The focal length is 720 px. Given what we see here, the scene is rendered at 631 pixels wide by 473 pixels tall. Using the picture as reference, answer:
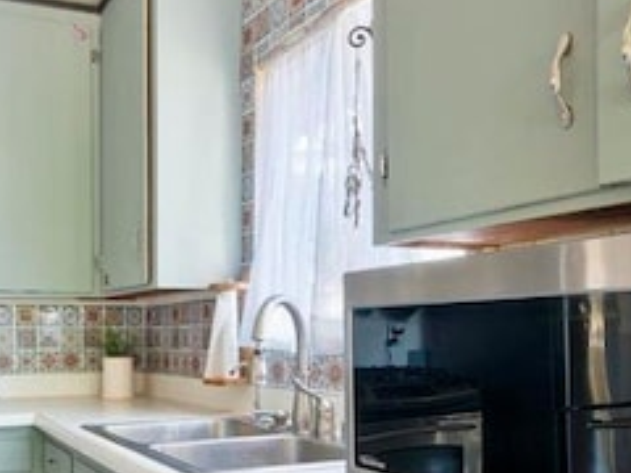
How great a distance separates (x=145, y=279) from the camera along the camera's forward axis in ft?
7.56

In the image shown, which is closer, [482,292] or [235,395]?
[482,292]

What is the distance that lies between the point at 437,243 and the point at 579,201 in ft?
1.23

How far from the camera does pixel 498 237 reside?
1.36 meters

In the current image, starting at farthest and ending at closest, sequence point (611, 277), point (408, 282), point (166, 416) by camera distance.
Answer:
point (166, 416) > point (408, 282) > point (611, 277)

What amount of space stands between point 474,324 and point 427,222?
326 mm

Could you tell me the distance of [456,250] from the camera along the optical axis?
1.51 m

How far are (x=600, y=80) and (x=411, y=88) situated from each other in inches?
13.7

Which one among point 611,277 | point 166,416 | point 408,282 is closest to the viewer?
point 611,277

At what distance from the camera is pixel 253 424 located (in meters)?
2.01

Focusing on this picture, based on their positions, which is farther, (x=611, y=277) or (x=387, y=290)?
(x=387, y=290)

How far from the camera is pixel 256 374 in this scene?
217cm

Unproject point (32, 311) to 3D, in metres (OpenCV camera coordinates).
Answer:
(-1.18, 0.31, 2.82)

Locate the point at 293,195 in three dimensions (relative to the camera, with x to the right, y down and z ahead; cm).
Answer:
(-8, -11, 214)

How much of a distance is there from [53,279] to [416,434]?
201 cm

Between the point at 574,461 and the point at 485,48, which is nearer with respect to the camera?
the point at 574,461

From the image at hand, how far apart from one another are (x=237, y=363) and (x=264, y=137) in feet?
2.32

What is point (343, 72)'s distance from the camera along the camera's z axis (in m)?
1.99

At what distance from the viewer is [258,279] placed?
7.27 feet

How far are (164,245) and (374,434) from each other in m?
1.40

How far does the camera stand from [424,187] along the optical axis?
4.00ft

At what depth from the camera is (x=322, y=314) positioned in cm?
199

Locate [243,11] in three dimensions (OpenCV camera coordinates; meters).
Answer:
(-0.26, -0.73, 2.50)
